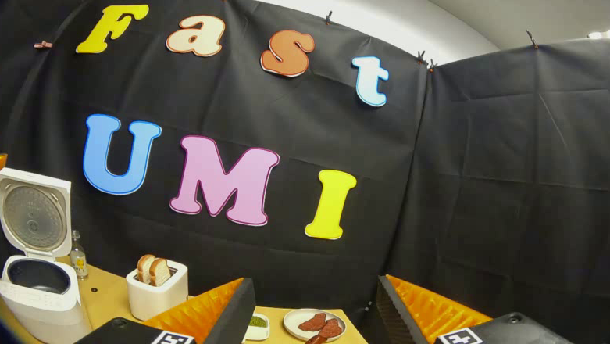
Operator: Nearer to camera: the white toaster at pixel (157, 292), or pixel (140, 51)? Answer in a sentence.
Robot: It looks like the white toaster at pixel (157, 292) is nearer.
Operator: Pixel (491, 75) vs pixel (453, 24): is the first one nearer the camera? (yes/no)
Robot: yes
Operator: How far from the camera would you say pixel (326, 207) is? Answer in m. Tell me briefly.
Robot: Looks like 0.951 meters.
Operator: So which is further, pixel (365, 49) or pixel (497, 258)? Answer in a sentence.
Robot: The farther one is pixel (365, 49).
Operator: Depth of pixel (285, 34) from the viewer? Answer in m. Tell me briefly.
Robot: Approximately 0.929 meters.
